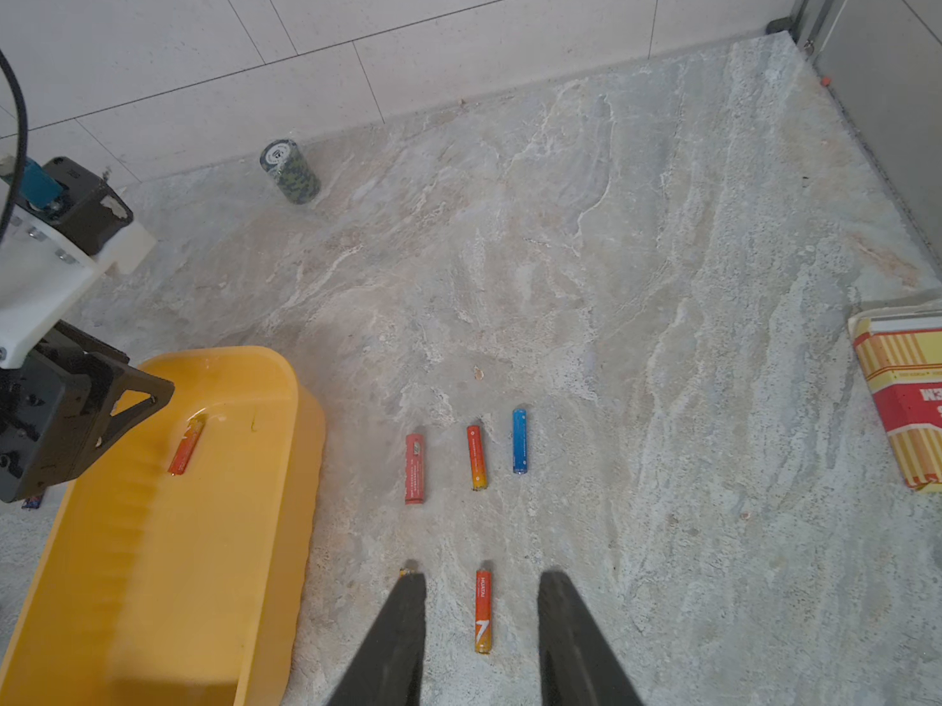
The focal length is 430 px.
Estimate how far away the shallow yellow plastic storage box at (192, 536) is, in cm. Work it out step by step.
Physical span ≈ 17.6 cm
Endpoints: (57, 515), (307, 555)
Span in the image = √((307 - 57)² + (555 - 515)²) = 253 px
Distance = focal length · physical span / span in the image = 430 · 17.6 / 253 = 29.9 cm
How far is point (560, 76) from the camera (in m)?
0.490
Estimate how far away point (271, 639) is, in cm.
25.9
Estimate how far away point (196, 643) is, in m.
0.306
